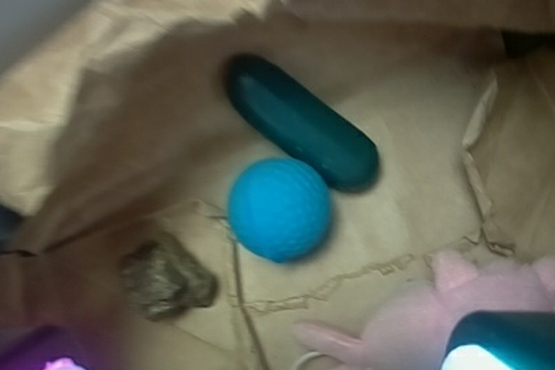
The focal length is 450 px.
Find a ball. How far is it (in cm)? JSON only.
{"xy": [280, 199], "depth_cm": 16.9}
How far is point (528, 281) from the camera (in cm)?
14.6
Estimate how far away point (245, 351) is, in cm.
19.2
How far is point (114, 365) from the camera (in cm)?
20.3
